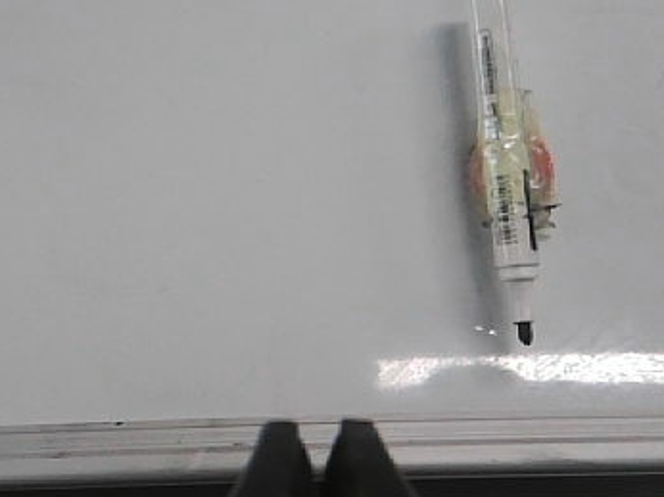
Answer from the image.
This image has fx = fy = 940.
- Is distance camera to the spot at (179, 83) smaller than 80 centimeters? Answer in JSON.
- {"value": true}
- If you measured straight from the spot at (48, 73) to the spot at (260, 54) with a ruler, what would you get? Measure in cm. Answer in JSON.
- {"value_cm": 7.9}
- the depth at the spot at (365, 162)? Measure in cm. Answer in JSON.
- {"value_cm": 34.5}
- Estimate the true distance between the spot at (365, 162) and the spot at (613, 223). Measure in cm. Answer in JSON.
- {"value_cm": 9.2}
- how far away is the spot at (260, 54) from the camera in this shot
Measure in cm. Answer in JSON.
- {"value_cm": 35.3}
